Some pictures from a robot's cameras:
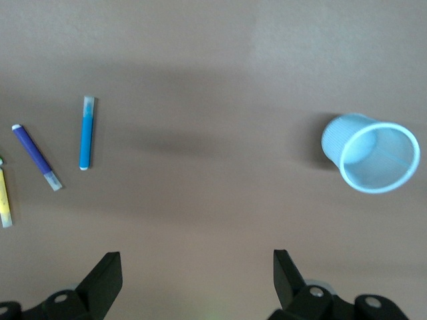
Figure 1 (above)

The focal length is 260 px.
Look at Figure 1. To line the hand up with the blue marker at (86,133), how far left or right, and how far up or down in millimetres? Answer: Left by 203 millimetres / up by 74 millimetres
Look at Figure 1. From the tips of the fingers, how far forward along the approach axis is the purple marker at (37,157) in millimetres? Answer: 307 millimetres
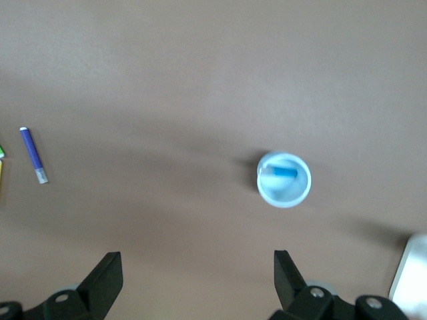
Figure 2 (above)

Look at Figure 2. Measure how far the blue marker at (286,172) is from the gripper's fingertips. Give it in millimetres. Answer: 382 millimetres
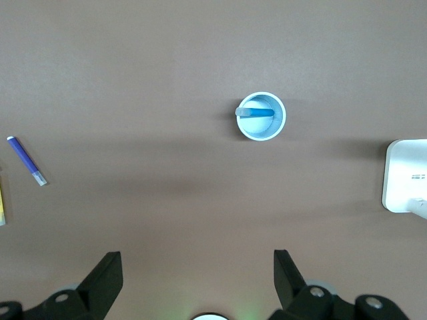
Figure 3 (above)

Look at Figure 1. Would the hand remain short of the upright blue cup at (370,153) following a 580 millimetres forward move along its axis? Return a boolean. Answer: False
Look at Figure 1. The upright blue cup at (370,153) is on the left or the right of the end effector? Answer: Right
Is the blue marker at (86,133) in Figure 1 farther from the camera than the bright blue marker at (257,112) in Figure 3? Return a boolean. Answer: False
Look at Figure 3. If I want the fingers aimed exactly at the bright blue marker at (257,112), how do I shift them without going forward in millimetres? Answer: Right by 102 millimetres / up by 117 millimetres
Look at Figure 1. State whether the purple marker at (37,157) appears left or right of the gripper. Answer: Left
